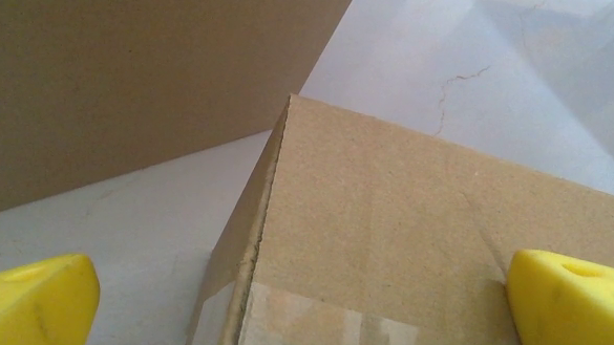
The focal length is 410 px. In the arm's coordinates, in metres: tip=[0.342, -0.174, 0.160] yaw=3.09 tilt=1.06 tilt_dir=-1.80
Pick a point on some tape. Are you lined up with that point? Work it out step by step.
Tape: at (303, 337)
Going straight down, the gripper lands at: (300, 274)
Offset right in the picture ≈ -0.002 m
Offset up in the picture ≈ -0.014 m
Picture right, in the arm's axes = (cos(yaw), sin(yaw)) = (cos(3.09), sin(3.09)) = (-0.999, 0.052)
Picture up, in the arm's axes = (-sin(yaw), cos(yaw)) = (-0.052, -0.999)
Move = offset right × picture right + offset up × picture up = -0.002 × (-0.999, 0.052) + (-0.014) × (-0.052, -0.999) = (0.003, 0.014) m
Target = tip + move = (0.342, -0.174) + (0.003, 0.014) = (0.345, -0.160) m
Length of the move = √(0.003² + 0.014²) = 0.014 m
Lined up (within 0.02 m)? 0.014 < 0.02, so yes
